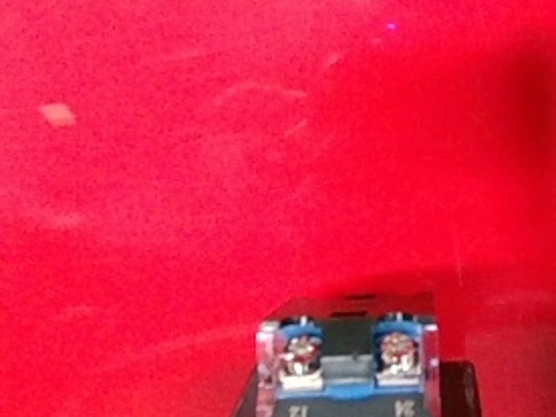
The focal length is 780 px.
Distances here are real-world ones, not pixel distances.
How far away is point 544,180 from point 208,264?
7.3cm

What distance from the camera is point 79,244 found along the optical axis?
0.579ft

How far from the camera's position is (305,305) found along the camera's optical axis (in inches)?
5.66

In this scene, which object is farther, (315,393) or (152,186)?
(152,186)

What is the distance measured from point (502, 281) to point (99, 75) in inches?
3.68

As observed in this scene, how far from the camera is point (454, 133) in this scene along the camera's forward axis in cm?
15.5

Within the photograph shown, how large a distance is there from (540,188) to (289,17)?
6.2 centimetres

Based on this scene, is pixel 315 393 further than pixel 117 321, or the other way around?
pixel 117 321

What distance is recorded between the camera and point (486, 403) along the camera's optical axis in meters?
0.17

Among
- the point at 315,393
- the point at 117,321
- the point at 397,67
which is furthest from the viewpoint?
the point at 117,321

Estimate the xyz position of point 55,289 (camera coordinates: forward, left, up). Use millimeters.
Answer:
(181, 47, -17)

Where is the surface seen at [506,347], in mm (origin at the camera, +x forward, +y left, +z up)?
(168, -50, -31)

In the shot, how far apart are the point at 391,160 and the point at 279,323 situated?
0.04 metres

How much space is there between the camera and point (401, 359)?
0.13m

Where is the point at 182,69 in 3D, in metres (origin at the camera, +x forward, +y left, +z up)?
(0.161, 0.019, 0.028)

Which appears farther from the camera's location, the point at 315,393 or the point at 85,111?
the point at 85,111

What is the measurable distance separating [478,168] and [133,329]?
83 millimetres

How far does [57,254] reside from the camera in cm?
17.8

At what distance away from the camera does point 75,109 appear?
16.7 cm

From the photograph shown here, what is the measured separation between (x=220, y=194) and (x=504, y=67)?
64mm

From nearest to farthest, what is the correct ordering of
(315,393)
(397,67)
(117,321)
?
1. (315,393)
2. (397,67)
3. (117,321)

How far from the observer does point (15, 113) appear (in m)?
0.17

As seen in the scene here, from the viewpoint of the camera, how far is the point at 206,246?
0.564 feet
